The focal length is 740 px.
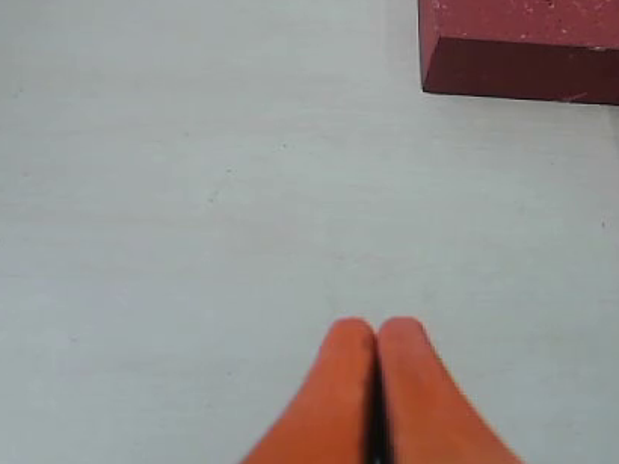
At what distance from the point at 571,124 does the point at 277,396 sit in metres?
0.227

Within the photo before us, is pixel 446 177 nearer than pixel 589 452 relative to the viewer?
No

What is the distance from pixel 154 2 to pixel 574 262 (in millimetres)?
283

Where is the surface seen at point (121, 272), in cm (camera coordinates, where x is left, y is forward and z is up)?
(8.9, 36.7, -1.9)

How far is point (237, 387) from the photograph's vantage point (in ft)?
1.132

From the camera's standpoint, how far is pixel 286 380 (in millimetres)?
347

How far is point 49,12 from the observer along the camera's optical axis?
0.437 m

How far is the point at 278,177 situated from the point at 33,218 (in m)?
0.121

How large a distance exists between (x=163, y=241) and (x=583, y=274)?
213mm

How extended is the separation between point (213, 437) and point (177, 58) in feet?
0.695

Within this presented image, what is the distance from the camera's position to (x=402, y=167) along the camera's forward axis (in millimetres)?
401

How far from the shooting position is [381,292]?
36.8cm

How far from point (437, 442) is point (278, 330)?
0.914ft

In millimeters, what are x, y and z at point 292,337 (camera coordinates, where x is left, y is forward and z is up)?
(8, 356, -49)

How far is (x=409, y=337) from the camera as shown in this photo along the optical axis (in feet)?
0.355

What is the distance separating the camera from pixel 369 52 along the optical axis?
43.6 centimetres

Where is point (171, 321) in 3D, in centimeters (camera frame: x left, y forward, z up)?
(6.4, 35.8, -4.1)

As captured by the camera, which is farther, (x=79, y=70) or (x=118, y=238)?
(x=79, y=70)

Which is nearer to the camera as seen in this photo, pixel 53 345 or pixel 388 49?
pixel 53 345

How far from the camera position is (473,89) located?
1.379 feet

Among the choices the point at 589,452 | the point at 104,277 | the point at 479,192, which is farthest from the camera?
the point at 479,192

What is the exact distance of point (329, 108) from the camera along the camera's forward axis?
1.366 feet

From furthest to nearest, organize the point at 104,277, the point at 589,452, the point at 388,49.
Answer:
1. the point at 388,49
2. the point at 104,277
3. the point at 589,452
